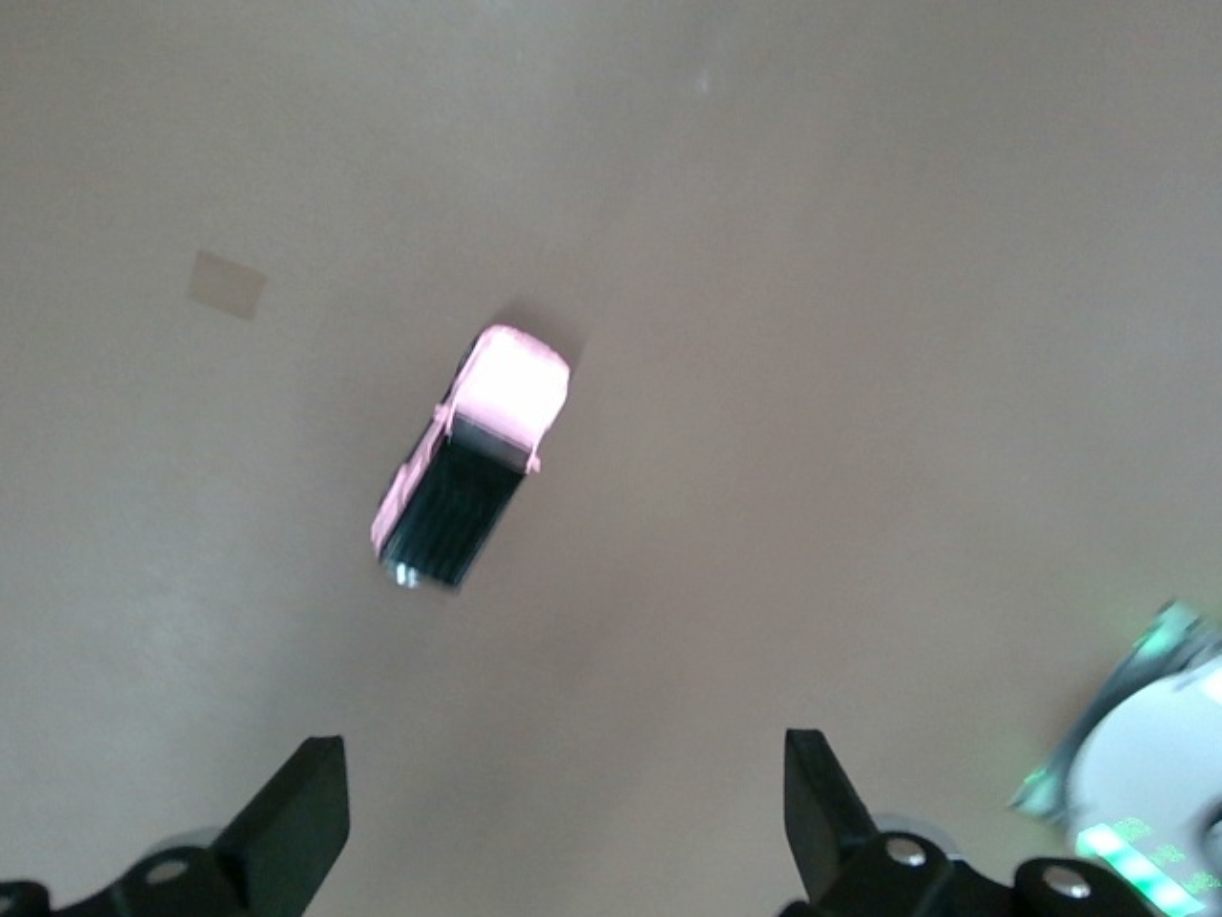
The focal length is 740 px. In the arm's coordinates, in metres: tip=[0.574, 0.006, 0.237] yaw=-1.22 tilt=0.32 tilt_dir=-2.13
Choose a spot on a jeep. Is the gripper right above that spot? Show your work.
Jeep: at (472, 478)
Spot straight below the gripper: (509, 466)
Offset right in the image ~ -0.018 m
Offset up in the image ~ -0.004 m
Image right, in the arm's axes = (cos(yaw), sin(yaw)) = (cos(-1.22), sin(-1.22)) = (0.344, -0.939)
Image up, in the arm's axes = (-sin(yaw), cos(yaw)) = (0.939, 0.344)
Move = offset right * image right + offset up * image up = -0.018 * (0.344, -0.939) + (-0.004) * (0.939, 0.344) = (-0.010, 0.016) m
New position = tip + move = (0.574, 0.006) + (-0.010, 0.016) = (0.564, 0.022) m
Length of the move = sqrt((-0.010)**2 + 0.016**2) = 0.019 m
Lined up (within 0.02 m)? 0.019 < 0.02, so yes
